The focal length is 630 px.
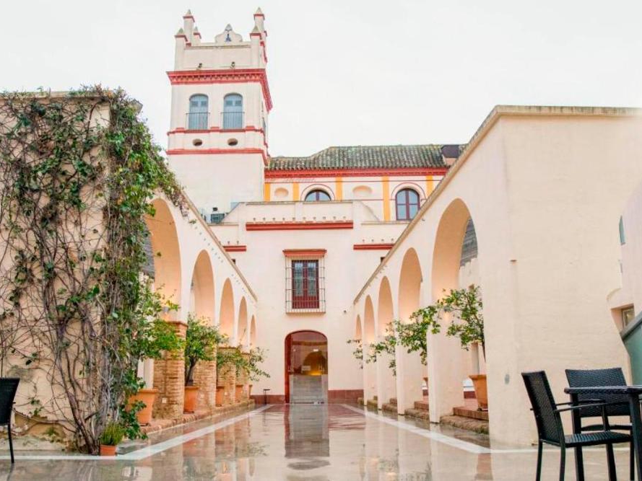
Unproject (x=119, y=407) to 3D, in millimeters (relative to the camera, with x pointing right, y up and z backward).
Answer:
(-2234, -1849, -6960)

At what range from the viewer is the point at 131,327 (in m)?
7.26

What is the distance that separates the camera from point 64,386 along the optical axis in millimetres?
6716

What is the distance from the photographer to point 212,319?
1400 cm

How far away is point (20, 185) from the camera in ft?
23.5

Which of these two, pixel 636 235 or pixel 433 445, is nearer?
pixel 433 445

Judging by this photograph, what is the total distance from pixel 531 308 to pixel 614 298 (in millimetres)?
1355

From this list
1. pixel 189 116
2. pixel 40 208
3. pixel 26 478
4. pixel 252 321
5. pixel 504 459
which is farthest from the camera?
pixel 189 116

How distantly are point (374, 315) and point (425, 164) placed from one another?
11.9 m

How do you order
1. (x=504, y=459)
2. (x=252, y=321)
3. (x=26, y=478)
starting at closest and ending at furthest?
(x=26, y=478) → (x=504, y=459) → (x=252, y=321)

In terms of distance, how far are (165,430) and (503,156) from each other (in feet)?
20.8

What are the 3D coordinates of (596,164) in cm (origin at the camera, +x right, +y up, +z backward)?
(316, 88, -732)

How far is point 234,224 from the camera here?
2470 cm

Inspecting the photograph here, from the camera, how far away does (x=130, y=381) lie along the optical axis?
7114 millimetres

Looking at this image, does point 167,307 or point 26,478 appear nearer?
point 26,478

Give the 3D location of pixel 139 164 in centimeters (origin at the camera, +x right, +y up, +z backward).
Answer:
(-221, 93, -767)

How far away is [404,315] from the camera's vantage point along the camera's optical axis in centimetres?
1413

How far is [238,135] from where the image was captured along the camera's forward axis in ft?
88.6

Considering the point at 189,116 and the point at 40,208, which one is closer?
the point at 40,208

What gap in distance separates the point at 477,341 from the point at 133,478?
6.35m

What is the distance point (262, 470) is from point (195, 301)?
29.8 ft

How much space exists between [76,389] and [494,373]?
4.78 m

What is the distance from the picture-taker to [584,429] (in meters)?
4.72
